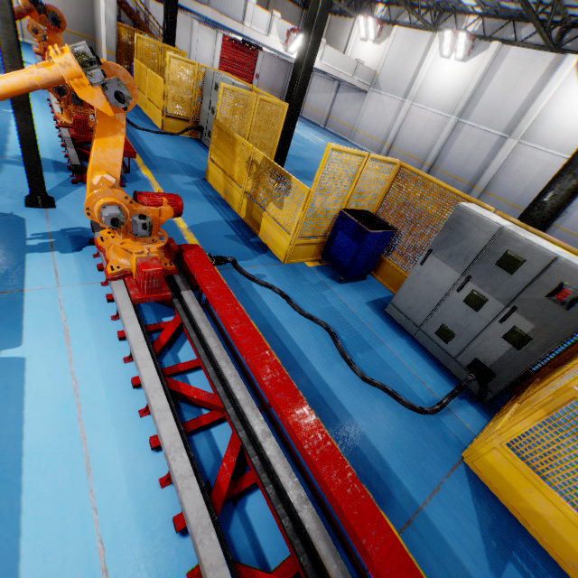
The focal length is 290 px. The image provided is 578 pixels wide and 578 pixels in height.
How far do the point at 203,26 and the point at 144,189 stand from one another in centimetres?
2750

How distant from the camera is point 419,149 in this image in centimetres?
2108

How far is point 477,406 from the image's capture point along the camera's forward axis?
4219mm

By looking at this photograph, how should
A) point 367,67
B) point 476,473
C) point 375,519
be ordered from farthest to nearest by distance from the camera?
point 367,67 > point 476,473 > point 375,519

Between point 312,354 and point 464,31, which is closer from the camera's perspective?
point 312,354

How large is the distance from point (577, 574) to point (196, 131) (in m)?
13.2

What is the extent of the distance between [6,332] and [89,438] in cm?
150

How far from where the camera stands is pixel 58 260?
12.7ft

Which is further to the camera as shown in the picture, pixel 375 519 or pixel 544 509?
pixel 544 509

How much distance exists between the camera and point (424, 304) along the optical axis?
191 inches

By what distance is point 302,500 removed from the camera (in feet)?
7.29

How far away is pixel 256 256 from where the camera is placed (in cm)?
553

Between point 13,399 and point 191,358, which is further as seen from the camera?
point 191,358

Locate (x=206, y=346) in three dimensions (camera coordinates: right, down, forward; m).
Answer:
(-0.92, 0.64, 3.22)

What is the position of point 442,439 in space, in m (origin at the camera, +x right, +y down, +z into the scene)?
(1.90, 1.86, 3.57)

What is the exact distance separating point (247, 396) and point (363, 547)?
1.42m

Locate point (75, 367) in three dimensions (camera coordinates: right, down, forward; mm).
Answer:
(-2110, 772, 2855)

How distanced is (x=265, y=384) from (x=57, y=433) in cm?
176

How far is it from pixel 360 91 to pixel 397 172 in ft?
77.8

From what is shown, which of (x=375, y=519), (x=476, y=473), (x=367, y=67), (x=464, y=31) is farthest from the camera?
(x=367, y=67)

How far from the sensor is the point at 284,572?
83.2 inches

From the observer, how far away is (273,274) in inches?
207

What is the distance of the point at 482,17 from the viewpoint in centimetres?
1716
